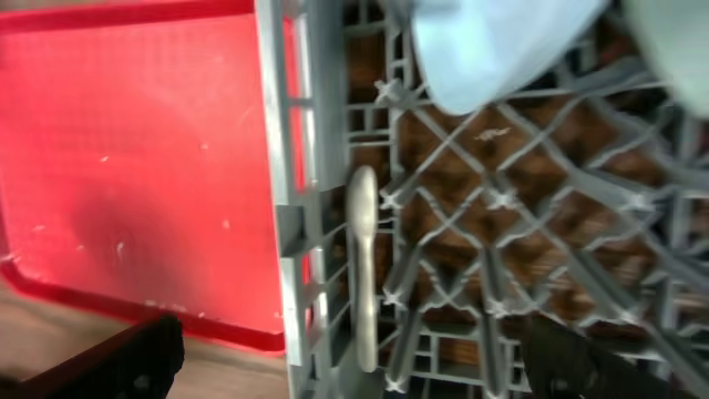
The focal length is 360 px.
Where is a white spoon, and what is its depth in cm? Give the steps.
Pixel: (365, 266)
Endpoints: (361, 166), (361, 368)
Size in the image = 368 − 166 = 202 px
True size ≈ 15.6 cm
Depth = focal length × true size ÷ size in the image = 360 × 15.6 ÷ 202 = 27.8 cm
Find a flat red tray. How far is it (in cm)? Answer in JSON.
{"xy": [123, 156], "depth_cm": 34.4}
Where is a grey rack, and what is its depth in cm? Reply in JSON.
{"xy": [294, 166], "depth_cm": 19.1}
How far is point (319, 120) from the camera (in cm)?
21.5
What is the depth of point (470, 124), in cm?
24.3
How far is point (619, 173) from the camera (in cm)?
22.6
